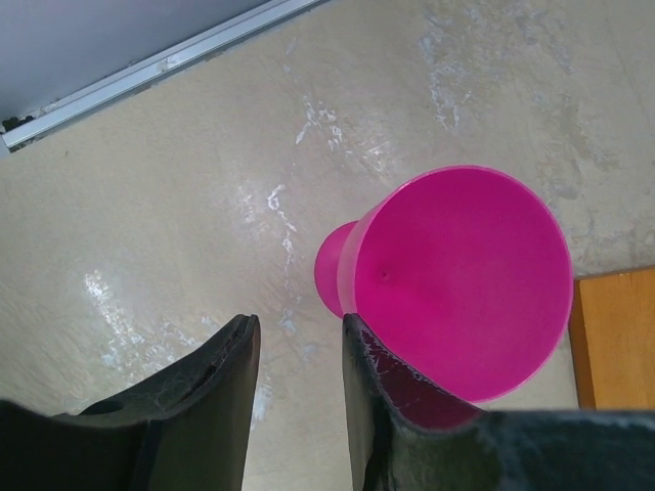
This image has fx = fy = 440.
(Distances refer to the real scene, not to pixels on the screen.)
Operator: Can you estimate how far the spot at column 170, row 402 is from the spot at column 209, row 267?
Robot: approx 9.4 inches
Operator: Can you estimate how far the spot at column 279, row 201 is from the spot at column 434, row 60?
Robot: approx 6.2 inches
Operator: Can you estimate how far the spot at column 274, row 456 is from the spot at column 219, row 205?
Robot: approx 7.2 inches
